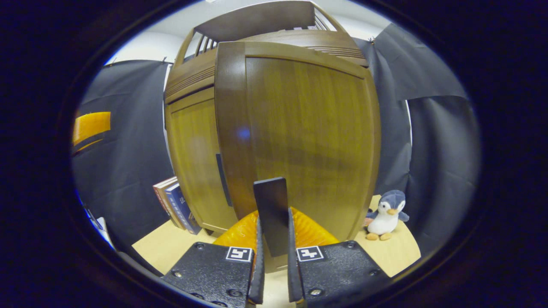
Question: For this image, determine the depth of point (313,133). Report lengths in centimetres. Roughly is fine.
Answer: 18 cm

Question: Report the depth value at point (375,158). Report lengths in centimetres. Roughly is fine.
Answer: 23 cm

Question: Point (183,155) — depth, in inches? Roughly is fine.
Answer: 13 in

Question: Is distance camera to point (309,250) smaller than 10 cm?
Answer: Yes

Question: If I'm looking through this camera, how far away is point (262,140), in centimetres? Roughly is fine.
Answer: 16 cm

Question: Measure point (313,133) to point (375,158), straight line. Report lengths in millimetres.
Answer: 167 mm

